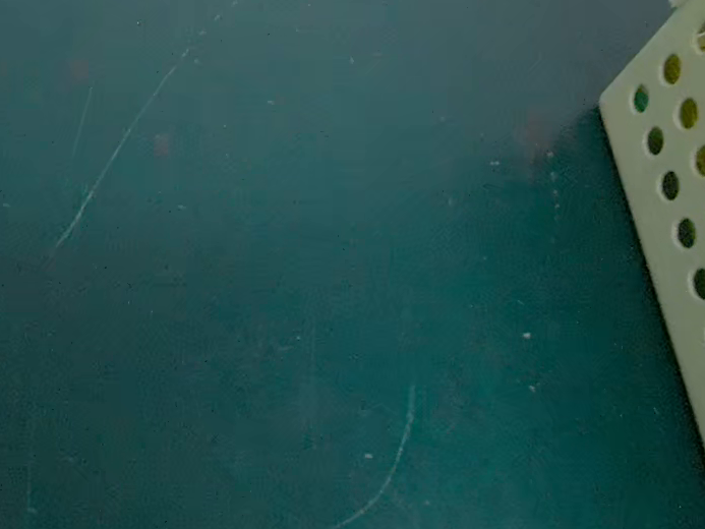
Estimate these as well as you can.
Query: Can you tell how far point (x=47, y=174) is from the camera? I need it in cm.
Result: Somewhere near 19.6 centimetres.
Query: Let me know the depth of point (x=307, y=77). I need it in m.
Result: That's 0.234 metres.
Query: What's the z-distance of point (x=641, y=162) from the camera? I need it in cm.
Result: It's 24.0 centimetres away.
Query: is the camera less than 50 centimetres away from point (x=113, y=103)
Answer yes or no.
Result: Yes.
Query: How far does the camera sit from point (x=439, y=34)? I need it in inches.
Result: Point (x=439, y=34) sits about 10.1 inches away.
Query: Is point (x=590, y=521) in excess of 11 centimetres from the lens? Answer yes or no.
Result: Yes.
